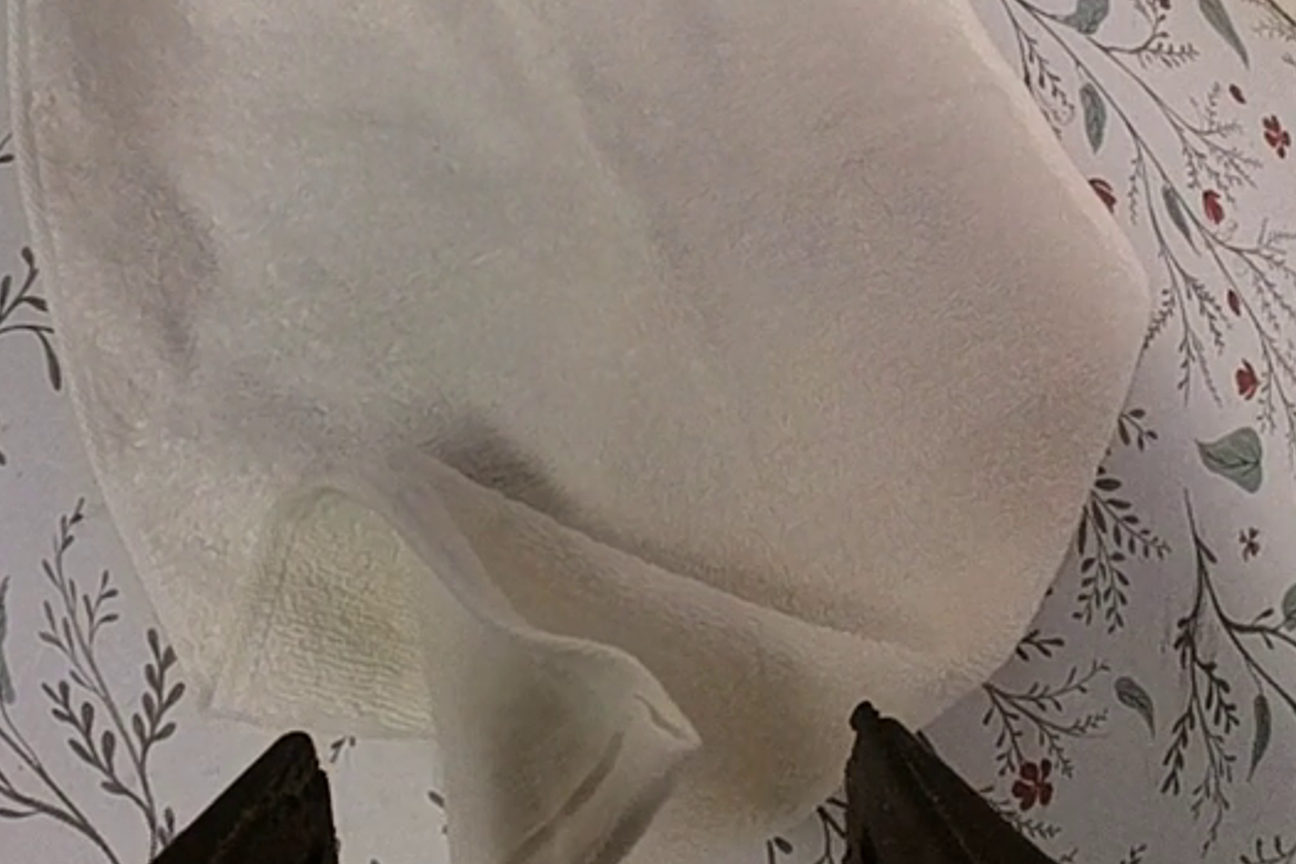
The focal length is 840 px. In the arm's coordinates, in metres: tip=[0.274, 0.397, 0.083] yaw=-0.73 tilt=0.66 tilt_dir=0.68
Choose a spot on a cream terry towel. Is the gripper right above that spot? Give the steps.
Cream terry towel: pixel (601, 312)
Going straight down, the gripper lands at: (550, 686)
Error right in the image ≈ 0.013 m
Error up in the image ≈ 0.076 m
Image right, in the arm's axes = (cos(yaw), sin(yaw)) = (cos(-0.73), sin(-0.73)) = (0.745, -0.667)
Image up, in the arm's axes = (-sin(yaw), cos(yaw)) = (0.667, 0.745)
Move = error right × image right + error up × image up = 0.013 × (0.745, -0.667) + 0.076 × (0.667, 0.745) = (0.060, 0.048) m
Goal = tip + move = (0.274, 0.397) + (0.060, 0.048) = (0.334, 0.445) m
Length of the move = √(0.060² + 0.048²) = 0.077 m
Lined up (within 0.02 m)? 0.077 ≥ 0.02, so no
